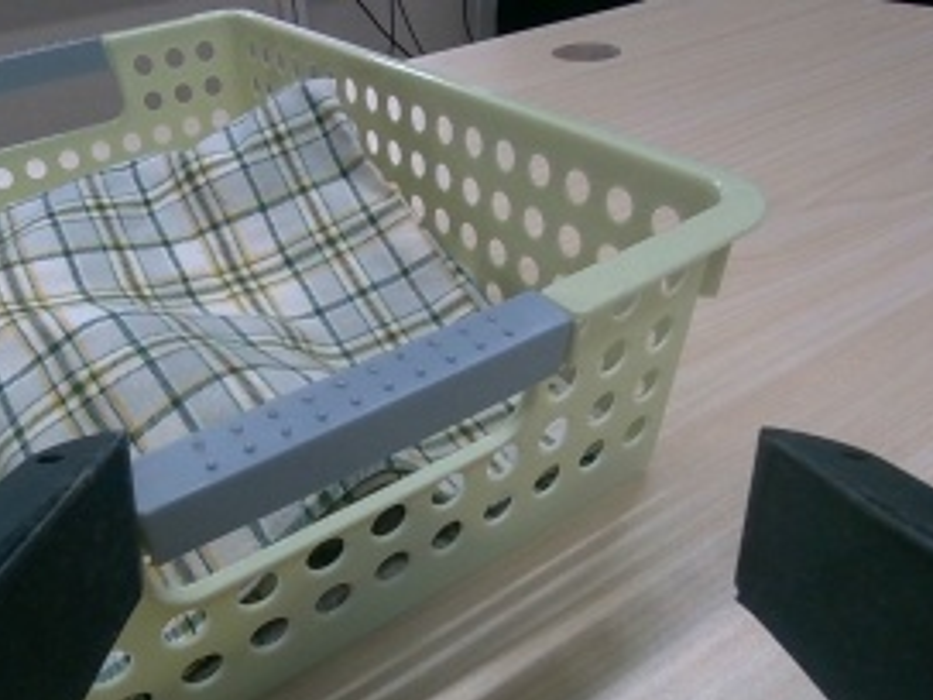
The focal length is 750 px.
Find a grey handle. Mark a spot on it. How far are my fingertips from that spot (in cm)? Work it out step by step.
Where the fingertips would meet: pixel (443, 462), depth ≈ 11.4 cm
Grey handle: pixel (210, 482), depth ≈ 10.3 cm
Forward = object depth − fingertip depth = 10.3 − 11.4 = -1.1 cm
Right of the fingertips ≈ -3.3 cm
Down from the fingertips ≈ 0.2 cm
Distance = √(forward² + right² + down²) = √((-1.1)² + (-3.3)² + 0.2²) = 3.5 cm
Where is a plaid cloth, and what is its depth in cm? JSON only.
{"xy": [207, 276], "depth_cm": 24.0}
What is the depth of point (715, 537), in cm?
19.3
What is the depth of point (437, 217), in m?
0.26
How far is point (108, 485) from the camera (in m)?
0.09
